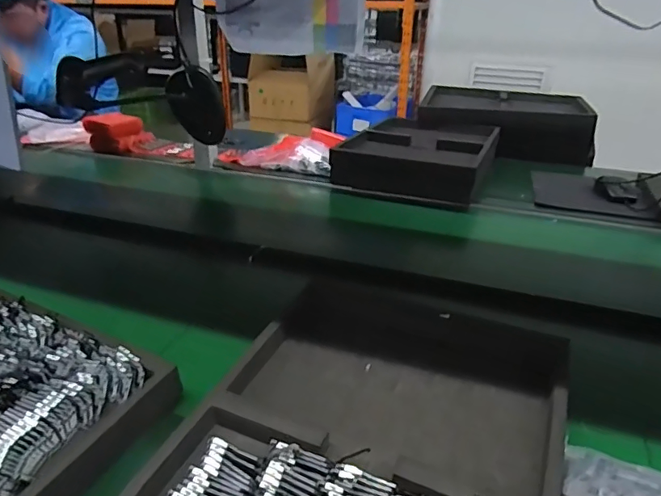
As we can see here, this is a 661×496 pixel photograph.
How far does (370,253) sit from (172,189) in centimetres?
50.1

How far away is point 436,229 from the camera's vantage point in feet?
3.297

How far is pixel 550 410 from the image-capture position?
0.436 metres

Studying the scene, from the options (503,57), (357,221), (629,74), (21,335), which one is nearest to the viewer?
(21,335)

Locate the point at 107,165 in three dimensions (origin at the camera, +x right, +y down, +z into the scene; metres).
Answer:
(-0.565, -0.209, 1.249)

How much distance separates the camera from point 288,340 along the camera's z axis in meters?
0.552

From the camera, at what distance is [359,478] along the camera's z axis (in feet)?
1.201

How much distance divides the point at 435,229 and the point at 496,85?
6.557 ft

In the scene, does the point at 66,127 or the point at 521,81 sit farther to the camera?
the point at 521,81

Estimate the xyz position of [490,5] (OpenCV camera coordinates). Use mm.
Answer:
(804, -1224, 2490)

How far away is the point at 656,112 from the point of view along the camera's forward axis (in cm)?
210.3

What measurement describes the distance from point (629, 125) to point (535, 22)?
0.694m

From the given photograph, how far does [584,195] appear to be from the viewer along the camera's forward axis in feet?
3.289

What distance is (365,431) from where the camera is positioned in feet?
1.449

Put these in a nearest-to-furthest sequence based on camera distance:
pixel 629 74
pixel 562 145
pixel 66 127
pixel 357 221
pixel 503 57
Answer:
1. pixel 357 221
2. pixel 562 145
3. pixel 66 127
4. pixel 629 74
5. pixel 503 57

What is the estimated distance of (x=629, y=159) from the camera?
2230 millimetres

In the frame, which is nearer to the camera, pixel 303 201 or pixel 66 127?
pixel 303 201

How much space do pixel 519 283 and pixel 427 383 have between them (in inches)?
20.94

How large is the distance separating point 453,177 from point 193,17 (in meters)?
0.620

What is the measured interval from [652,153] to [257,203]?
1.883 meters

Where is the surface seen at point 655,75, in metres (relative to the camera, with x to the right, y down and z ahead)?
(1.375, -0.730, 2.089)

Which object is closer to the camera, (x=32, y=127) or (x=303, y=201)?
(x=303, y=201)

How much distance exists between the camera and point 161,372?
479 millimetres
